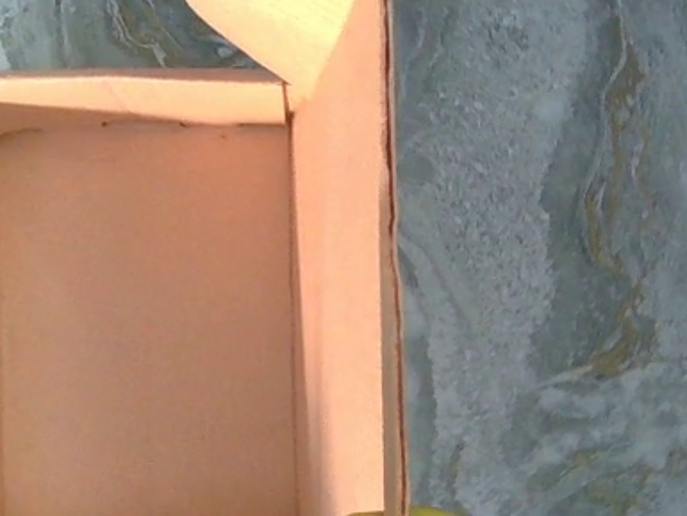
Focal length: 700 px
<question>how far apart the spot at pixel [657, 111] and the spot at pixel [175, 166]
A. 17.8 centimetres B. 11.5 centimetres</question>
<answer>A. 17.8 centimetres</answer>
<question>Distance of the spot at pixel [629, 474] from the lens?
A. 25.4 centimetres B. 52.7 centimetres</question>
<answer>A. 25.4 centimetres</answer>
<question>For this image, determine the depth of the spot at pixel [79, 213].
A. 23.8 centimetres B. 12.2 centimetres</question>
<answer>A. 23.8 centimetres</answer>
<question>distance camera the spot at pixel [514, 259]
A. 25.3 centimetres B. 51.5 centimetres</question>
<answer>A. 25.3 centimetres</answer>
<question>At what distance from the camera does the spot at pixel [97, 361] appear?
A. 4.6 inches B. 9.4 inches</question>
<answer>B. 9.4 inches</answer>
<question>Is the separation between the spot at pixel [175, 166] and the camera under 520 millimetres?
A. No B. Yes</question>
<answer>B. Yes</answer>
